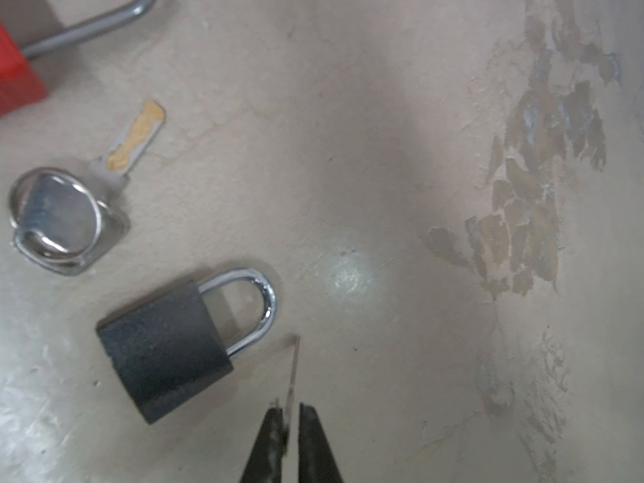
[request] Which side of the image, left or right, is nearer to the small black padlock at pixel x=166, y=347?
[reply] Left.
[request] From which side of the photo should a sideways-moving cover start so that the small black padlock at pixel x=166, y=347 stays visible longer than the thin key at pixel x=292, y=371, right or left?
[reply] Right.
